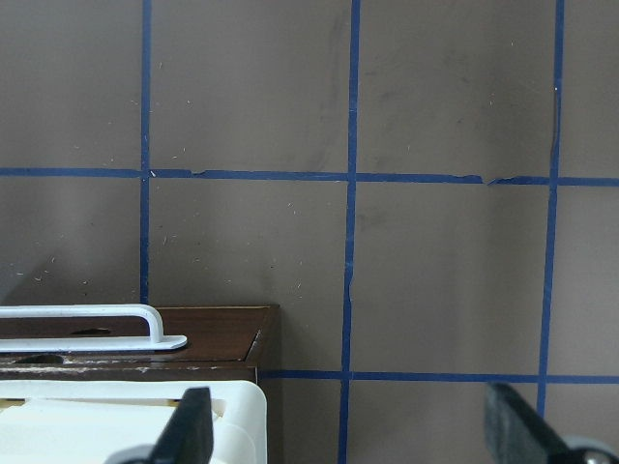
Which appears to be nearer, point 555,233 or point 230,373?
point 230,373

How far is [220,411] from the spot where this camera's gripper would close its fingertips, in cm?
15.4

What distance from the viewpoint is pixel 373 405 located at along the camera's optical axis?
54.7 centimetres

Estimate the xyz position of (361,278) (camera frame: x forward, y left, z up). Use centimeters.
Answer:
(53.8, -6.0, -5.4)

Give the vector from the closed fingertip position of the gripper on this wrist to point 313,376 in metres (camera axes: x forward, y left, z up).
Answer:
(0.384, 0.009, -0.116)

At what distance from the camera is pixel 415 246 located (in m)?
0.535

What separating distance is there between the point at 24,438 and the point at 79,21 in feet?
1.505

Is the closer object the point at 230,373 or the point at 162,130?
the point at 230,373

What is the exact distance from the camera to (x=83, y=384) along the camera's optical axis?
1.052 feet

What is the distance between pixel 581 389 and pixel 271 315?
1.282 feet

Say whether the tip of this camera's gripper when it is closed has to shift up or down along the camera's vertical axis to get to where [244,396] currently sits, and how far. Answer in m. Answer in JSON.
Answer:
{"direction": "down", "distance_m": 0.054}

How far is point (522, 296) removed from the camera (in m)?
0.539

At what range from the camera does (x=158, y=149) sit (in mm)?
528

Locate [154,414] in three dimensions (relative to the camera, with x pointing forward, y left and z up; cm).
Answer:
(28.6, 10.0, -11.5)

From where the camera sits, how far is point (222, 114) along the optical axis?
52.6cm

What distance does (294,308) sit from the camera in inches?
21.24

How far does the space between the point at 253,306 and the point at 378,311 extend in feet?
0.491

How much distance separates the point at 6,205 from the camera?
532 mm

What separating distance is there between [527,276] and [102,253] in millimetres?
509

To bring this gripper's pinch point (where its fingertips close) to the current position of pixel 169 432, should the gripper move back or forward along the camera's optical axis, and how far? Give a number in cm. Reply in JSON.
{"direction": "back", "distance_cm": 4.4}

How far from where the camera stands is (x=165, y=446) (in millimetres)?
111

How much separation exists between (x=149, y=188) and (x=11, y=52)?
0.739ft

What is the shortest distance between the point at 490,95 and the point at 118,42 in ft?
1.438

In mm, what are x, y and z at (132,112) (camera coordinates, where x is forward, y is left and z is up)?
(526, 209, 142)
